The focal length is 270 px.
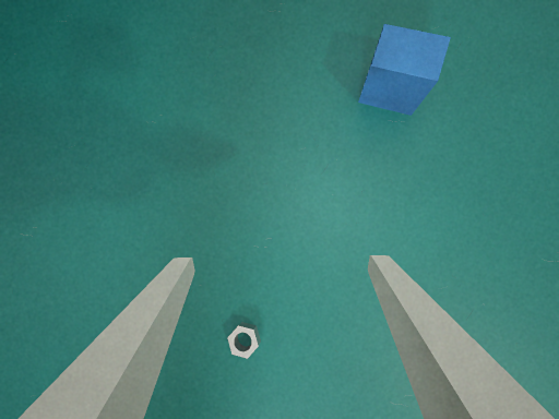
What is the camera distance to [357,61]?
28.7 cm

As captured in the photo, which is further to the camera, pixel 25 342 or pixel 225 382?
pixel 25 342

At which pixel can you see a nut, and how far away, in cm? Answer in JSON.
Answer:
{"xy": [238, 346], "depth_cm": 25.4}

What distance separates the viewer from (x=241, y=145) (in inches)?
11.37

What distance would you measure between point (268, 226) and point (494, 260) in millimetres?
211

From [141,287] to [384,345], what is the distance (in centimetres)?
24.4

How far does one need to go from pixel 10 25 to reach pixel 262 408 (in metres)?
0.538

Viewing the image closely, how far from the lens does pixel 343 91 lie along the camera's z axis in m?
0.285

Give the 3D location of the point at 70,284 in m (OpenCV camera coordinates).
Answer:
(-0.222, 0.080, 0.289)

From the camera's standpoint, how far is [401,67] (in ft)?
0.723

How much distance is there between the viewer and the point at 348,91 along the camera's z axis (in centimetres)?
28.4

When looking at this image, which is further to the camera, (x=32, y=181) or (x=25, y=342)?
(x=32, y=181)

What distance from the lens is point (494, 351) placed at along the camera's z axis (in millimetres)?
237

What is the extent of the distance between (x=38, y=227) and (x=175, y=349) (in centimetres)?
20.6

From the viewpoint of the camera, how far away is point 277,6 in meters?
0.307

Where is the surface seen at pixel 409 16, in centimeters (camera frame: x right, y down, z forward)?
(13.8, -20.4, 28.8)

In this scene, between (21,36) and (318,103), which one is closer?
(318,103)

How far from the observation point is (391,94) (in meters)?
0.251

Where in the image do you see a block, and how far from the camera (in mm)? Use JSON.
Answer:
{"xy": [403, 69], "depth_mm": 220}
